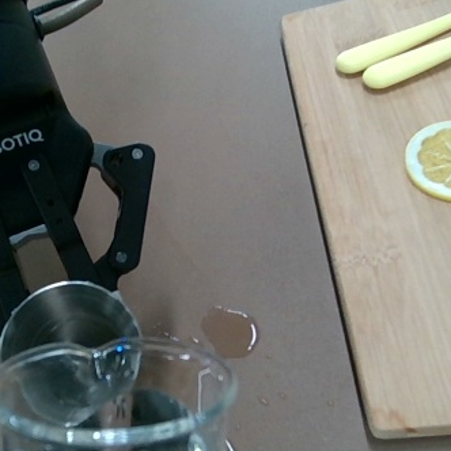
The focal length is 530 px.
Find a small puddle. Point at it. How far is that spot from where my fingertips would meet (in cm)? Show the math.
Where the fingertips would meet: at (134, 429), depth ≈ 16.4 cm
Small puddle: at (230, 329), depth ≈ 31.0 cm
Ahead = object depth - fingertip depth = 31.0 - 16.4 = 14.6 cm
Right of the fingertips ≈ 4.7 cm
Down from the fingertips ≈ -0.6 cm
Total distance = sqrt(ahead^2 + right^2 + down^2) = sqrt(14.6^2 + 4.7^2 + (-0.6)^2) = 15.3 cm
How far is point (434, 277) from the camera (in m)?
0.273
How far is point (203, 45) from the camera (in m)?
0.466
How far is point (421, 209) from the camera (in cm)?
29.6
